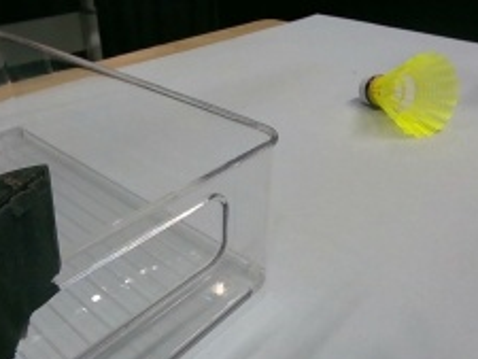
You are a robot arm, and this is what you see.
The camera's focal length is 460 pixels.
Q1. Check whether the width of the shuttlecock is under 10 cm.
A1. yep

Q2. Quick one: depth of the shuttlecock? Use centimeters. Use a full sentence.
A2. The estimated depth of the shuttlecock from the camera is 37.9 cm.

